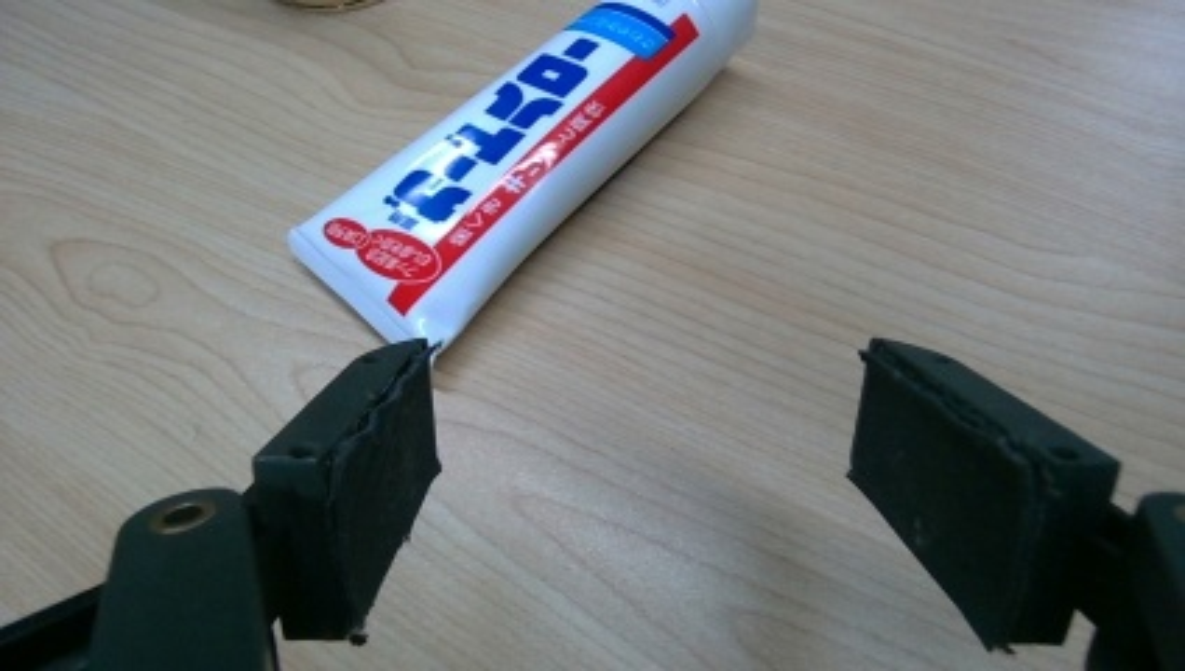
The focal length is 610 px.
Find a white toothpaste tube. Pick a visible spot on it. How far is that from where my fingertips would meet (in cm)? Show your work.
Where the fingertips would meet: at (638, 381), depth: about 11.2 cm
White toothpaste tube: at (412, 244), depth: about 15.2 cm
Forward = object depth - fingertip depth = 15.2 - 11.2 = 4.0 cm
Right of the fingertips: about -5.4 cm
Down from the fingertips: about -3.1 cm
Straight-line distance = sqrt(forward^2 + right^2 + down^2) = sqrt(4.0^2 + (-5.4)^2 + (-3.1)^2) = 7.4 cm
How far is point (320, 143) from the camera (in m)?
0.202
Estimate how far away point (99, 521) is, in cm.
13.6
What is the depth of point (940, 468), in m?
0.075
